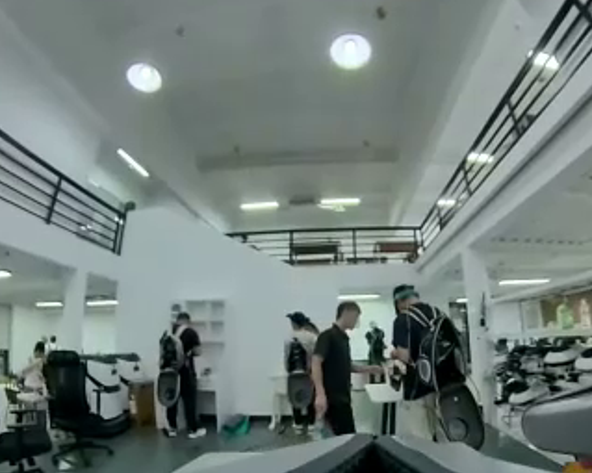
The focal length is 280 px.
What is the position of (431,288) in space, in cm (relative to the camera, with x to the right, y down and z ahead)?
(264.2, 96.8, 497.2)

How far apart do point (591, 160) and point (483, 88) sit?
2737 millimetres

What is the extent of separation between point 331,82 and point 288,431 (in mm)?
5587

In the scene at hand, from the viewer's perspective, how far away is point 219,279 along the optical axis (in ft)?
14.479

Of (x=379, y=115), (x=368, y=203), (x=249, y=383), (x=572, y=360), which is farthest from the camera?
(x=368, y=203)

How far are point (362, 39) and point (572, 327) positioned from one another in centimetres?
426.1

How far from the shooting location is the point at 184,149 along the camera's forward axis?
6.424 meters

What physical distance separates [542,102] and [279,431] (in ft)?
16.211

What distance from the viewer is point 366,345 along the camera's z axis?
5.641 metres

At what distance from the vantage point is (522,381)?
2017mm

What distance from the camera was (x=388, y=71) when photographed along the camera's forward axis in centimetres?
442.5

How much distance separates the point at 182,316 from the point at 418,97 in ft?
17.637

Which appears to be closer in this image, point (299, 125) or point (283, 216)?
point (299, 125)

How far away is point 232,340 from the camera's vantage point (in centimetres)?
405.1

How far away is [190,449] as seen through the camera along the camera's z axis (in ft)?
8.637

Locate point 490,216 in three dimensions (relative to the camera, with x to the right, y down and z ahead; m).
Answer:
(2.219, -0.332, 2.769)

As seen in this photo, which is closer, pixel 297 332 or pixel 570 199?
pixel 570 199

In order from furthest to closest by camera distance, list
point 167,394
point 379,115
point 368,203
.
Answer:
point 368,203, point 379,115, point 167,394

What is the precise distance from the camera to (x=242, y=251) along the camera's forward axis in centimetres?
461.9

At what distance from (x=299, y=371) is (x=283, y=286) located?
1.406 m

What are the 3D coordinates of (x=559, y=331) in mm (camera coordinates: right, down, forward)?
(2160, 704, 1558)

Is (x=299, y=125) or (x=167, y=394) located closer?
(x=167, y=394)

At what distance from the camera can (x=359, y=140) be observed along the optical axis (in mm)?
6240
